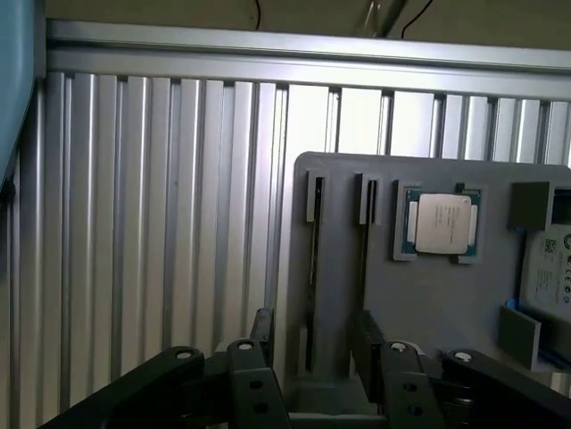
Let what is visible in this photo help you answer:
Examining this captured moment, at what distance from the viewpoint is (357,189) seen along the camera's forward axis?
0.818 ft

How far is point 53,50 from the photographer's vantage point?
0.259m

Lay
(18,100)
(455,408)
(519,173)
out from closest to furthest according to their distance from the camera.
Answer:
(455,408)
(18,100)
(519,173)

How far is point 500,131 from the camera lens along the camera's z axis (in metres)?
0.264

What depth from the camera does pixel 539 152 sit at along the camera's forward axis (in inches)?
10.51

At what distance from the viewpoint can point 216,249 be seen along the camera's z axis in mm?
269

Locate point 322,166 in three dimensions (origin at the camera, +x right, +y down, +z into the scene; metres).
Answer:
(0.028, -0.038, 0.259)

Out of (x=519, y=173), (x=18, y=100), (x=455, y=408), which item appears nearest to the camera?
(x=455, y=408)

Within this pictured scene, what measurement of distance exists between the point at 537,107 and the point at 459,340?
186 millimetres

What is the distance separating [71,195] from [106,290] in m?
0.078

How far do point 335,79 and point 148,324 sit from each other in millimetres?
235

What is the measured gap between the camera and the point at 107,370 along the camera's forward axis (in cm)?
27.3

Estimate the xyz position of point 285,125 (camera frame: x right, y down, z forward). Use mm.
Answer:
(1, -70, 264)

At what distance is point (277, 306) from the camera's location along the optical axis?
0.885ft

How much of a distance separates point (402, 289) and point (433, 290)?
0.023m

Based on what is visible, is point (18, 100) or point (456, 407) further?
point (18, 100)

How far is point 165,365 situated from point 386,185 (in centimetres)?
20.6

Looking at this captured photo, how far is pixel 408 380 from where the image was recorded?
8.4cm

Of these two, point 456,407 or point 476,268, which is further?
point 476,268

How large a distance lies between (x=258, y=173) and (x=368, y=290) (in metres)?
0.120

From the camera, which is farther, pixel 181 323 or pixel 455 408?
pixel 181 323

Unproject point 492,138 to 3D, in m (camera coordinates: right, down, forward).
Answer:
(0.158, -0.061, 0.265)

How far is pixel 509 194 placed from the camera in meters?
0.258
